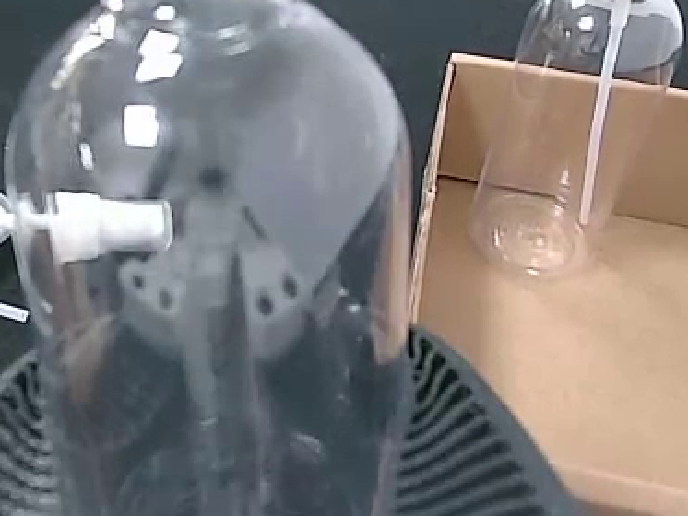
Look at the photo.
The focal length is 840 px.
Say the depth of the spot at (631, 249). (Unit: centimeters) Number only.
32.2

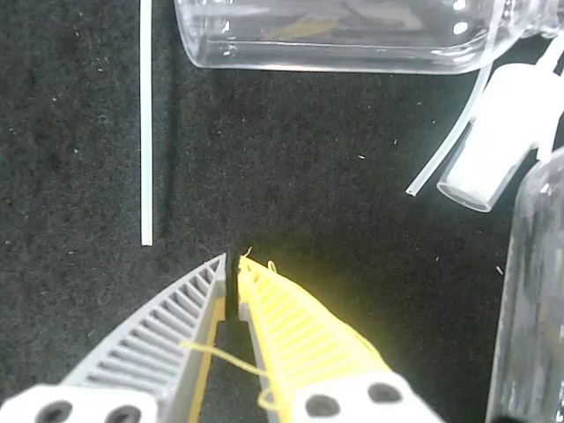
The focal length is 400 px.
Say the depth of the black worktop at (291, 177). (Unit: centimeters) Number only.
14.1

